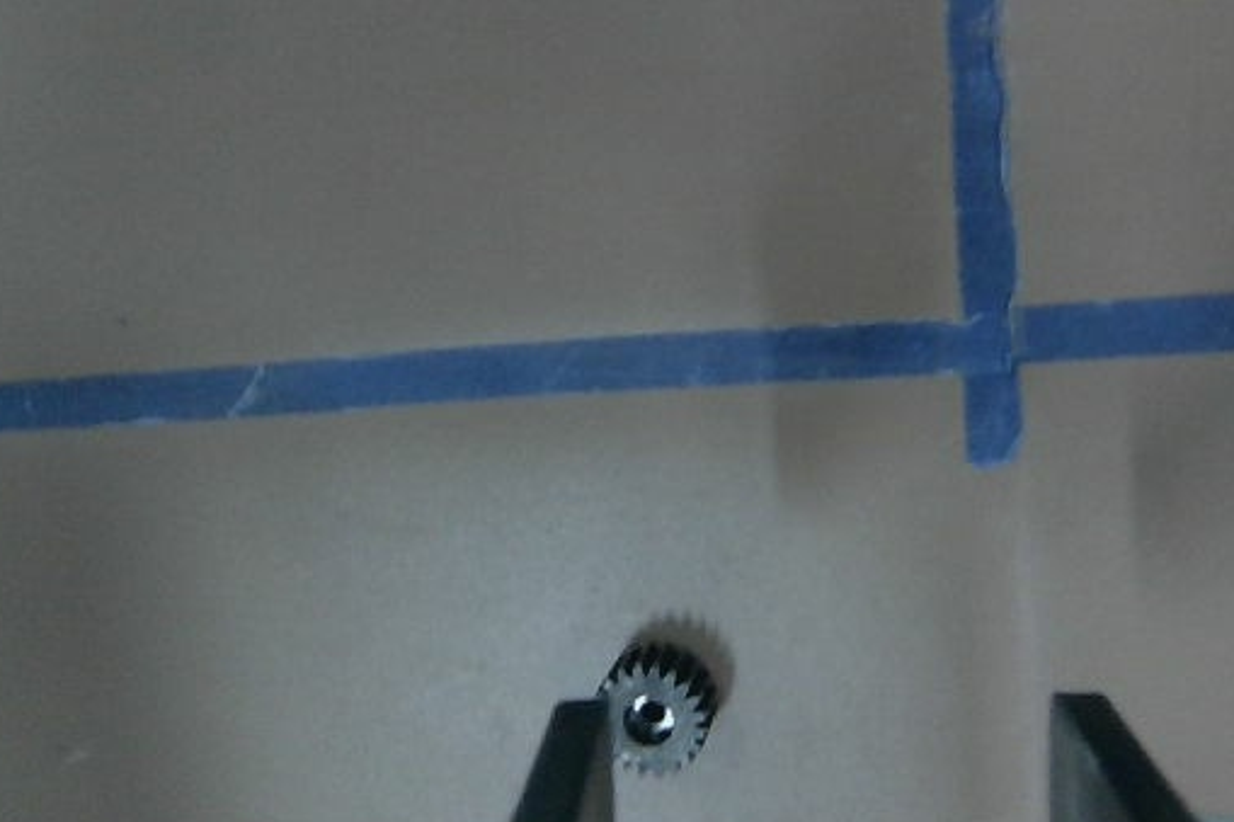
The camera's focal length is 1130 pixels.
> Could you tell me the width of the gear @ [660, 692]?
2.1 cm
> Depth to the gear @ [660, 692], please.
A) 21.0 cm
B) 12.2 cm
A
